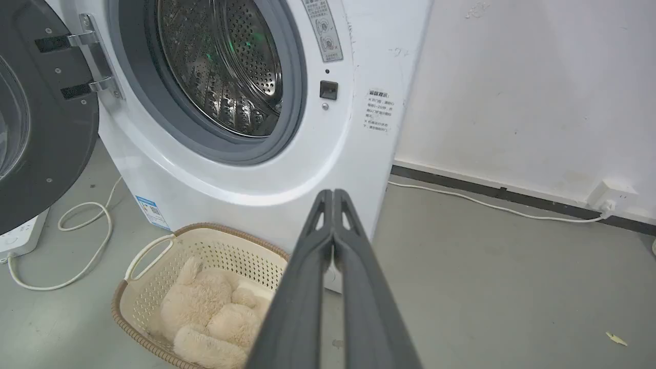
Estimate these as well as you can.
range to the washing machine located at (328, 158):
37.3 centimeters
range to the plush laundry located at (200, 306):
44.9 centimeters
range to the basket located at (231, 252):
58.3 centimeters
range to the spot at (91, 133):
43.6 centimeters
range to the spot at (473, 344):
52.6 centimeters
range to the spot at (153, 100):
44.3 centimeters
